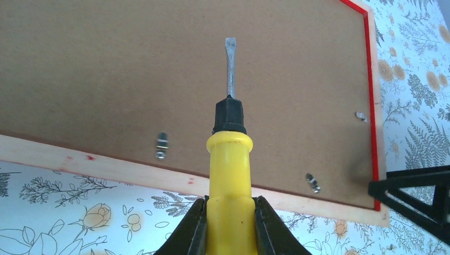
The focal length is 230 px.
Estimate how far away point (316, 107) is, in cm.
29.1
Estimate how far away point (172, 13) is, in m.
0.24
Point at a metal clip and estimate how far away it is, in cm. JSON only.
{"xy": [161, 140], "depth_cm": 20.3}
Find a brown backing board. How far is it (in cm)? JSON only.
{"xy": [113, 65], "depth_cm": 20.3}
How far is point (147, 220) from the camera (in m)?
0.18
